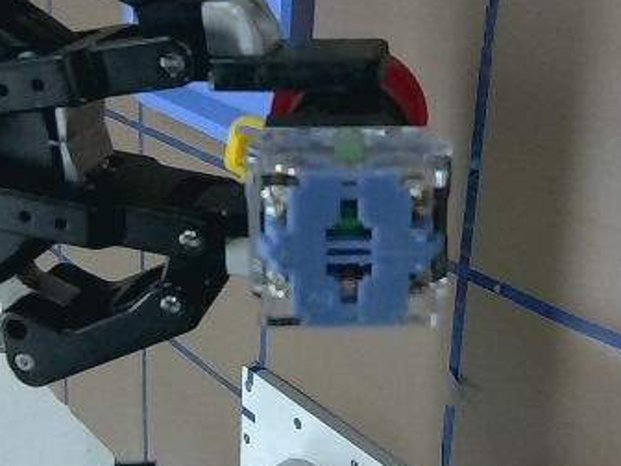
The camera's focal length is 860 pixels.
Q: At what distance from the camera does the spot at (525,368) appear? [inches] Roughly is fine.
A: Roughly 24in
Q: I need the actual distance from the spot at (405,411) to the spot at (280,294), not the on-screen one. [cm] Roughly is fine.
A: Roughly 51cm
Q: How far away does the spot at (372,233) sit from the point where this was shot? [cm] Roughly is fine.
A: Roughly 21cm
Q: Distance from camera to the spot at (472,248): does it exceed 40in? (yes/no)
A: No
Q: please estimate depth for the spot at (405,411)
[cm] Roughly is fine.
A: Roughly 71cm
